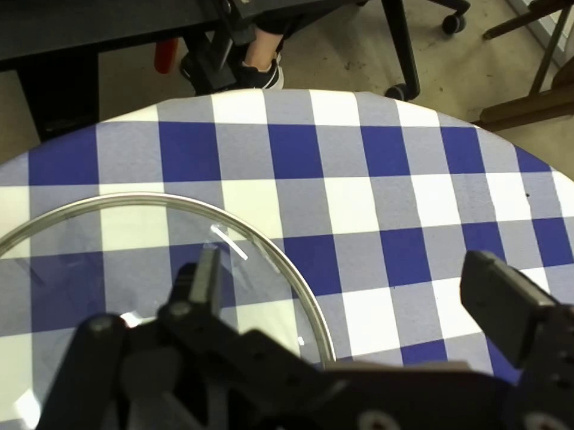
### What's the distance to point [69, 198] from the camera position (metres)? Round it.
approximately 0.26m

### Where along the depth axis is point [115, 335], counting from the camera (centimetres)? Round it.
approximately 10cm

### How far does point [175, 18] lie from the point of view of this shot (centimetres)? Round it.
approximately 31cm

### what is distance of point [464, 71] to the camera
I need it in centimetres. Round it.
approximately 140cm

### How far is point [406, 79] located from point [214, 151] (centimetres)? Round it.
approximately 106cm

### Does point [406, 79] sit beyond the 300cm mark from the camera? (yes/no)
no

